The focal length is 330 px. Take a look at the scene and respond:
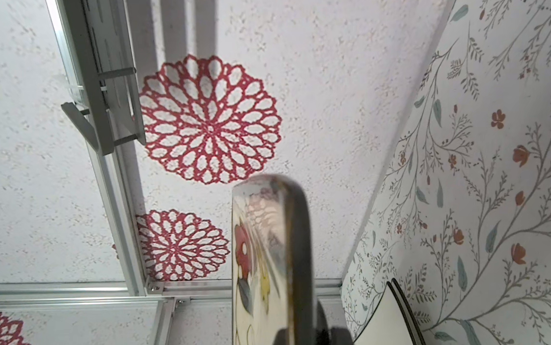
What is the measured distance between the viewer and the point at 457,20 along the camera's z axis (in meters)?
0.331

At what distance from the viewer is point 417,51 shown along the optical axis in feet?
1.392

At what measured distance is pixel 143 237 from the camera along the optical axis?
2.104 ft

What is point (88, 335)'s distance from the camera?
2.208 ft

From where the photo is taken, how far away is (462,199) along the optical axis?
0.313 meters

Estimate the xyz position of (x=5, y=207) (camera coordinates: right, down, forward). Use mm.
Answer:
(-423, 51, 576)

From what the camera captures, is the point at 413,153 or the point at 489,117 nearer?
the point at 489,117

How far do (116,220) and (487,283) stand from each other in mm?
526

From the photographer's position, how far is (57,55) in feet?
1.393

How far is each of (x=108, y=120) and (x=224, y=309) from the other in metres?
0.508

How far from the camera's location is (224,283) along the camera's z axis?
735 mm

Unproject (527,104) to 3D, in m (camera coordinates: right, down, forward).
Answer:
(0.203, -0.051, 0.238)

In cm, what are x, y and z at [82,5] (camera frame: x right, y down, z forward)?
(-15.0, -12.4, 27.4)

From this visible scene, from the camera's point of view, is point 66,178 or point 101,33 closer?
point 101,33

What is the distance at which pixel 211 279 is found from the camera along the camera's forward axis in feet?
2.414

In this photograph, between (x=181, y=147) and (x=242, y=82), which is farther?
(x=181, y=147)

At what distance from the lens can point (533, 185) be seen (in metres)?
0.231

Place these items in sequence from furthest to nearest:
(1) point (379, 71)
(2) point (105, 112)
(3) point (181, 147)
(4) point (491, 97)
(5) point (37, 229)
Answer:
(5) point (37, 229) > (3) point (181, 147) > (1) point (379, 71) > (2) point (105, 112) > (4) point (491, 97)

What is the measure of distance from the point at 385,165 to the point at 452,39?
0.218 metres

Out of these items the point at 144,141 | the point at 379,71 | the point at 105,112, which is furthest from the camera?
the point at 379,71

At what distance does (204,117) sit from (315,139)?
0.169 meters

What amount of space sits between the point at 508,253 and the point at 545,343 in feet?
0.209

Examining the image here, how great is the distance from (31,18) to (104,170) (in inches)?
7.44
